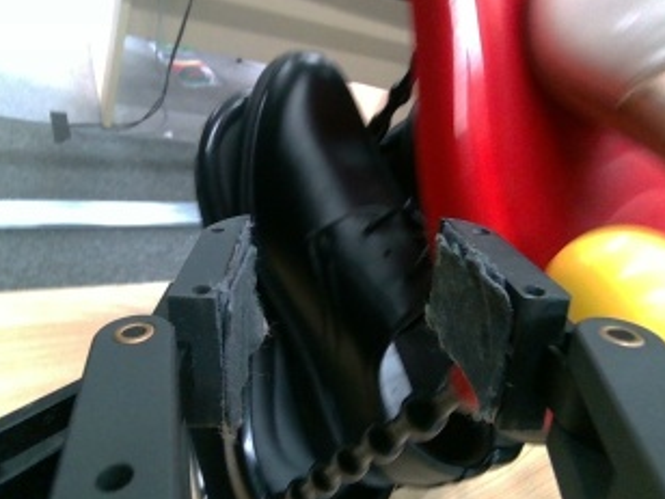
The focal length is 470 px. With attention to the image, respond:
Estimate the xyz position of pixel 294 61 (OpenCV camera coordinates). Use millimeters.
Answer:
(-24, -118, 291)

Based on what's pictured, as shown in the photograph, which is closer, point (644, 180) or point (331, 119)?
point (644, 180)

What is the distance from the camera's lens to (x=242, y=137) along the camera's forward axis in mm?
301

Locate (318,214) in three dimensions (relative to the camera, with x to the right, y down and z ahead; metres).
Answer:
(-0.009, -0.020, 0.269)

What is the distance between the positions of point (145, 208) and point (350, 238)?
1222 millimetres

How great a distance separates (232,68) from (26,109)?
94.8 centimetres

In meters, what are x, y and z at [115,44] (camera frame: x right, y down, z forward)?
(-0.628, -0.595, 1.298)

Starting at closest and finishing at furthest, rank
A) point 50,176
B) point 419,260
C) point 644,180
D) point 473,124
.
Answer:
point 473,124
point 644,180
point 419,260
point 50,176

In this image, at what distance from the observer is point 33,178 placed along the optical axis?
1223 mm

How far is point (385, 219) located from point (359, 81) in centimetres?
163.9

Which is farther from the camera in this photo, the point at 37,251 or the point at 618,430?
the point at 37,251

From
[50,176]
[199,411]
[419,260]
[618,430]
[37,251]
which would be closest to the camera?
[618,430]

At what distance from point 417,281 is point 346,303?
0.131 feet

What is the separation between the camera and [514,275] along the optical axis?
3.25 inches

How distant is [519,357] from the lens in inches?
3.13

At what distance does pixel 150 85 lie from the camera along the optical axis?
170.4cm

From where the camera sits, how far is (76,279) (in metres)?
1.100

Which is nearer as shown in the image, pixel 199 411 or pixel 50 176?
pixel 199 411

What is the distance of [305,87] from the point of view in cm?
28.8

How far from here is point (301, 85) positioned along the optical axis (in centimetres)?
28.8

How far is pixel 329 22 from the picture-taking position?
1504 millimetres

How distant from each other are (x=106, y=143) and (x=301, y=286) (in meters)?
1.403

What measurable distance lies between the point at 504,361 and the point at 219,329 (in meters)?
0.048
